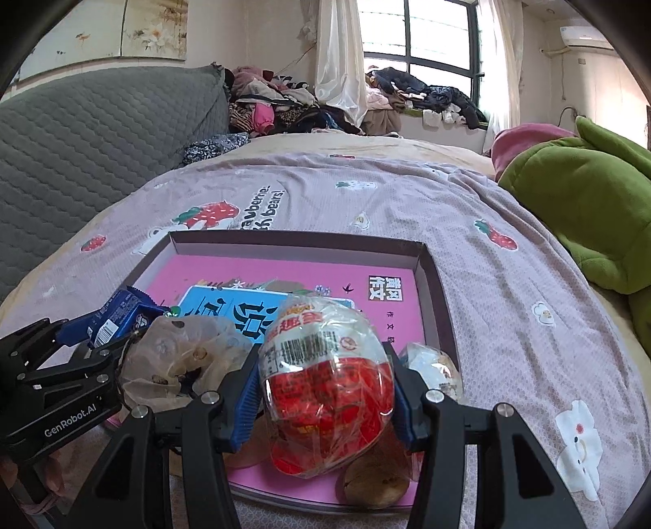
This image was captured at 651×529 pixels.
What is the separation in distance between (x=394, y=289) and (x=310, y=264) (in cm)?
8.7

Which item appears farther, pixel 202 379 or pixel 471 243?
pixel 471 243

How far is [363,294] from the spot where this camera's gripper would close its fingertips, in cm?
10.0

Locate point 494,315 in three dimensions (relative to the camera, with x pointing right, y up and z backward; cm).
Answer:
(16.2, -3.0, -19.4)

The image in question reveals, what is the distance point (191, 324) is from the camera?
119 mm

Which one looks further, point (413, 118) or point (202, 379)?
point (413, 118)

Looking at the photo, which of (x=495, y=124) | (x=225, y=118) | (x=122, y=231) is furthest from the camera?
(x=495, y=124)

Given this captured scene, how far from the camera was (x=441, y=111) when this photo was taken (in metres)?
1.825

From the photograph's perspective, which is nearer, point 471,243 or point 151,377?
point 151,377

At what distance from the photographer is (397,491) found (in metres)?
0.084

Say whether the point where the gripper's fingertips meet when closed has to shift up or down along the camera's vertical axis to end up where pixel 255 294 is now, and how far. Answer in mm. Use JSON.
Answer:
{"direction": "up", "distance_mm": 28}

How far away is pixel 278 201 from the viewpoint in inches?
15.07

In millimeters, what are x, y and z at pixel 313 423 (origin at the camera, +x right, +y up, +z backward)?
(-3, -43, -69)

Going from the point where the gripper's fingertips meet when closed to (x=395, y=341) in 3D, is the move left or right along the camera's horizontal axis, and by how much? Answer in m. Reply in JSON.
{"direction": "right", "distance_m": 0.053}

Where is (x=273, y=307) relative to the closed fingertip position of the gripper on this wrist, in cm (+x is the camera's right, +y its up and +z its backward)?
(-4.4, 1.7, -8.2)

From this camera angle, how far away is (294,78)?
1725mm

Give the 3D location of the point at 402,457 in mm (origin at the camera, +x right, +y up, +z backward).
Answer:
(35, -76, -87)

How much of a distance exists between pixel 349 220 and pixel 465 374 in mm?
242

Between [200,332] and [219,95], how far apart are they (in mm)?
1605

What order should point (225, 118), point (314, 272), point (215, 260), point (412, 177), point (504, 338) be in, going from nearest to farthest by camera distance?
point (504, 338) < point (314, 272) < point (215, 260) < point (412, 177) < point (225, 118)

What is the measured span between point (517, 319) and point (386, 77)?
283.8cm

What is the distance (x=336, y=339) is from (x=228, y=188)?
1.532ft

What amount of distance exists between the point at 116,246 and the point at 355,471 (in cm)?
44.9

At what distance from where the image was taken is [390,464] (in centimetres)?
9.0

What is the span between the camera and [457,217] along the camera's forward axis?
1.087ft

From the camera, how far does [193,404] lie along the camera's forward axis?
68 mm

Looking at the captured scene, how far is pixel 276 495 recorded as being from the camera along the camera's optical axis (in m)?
0.101
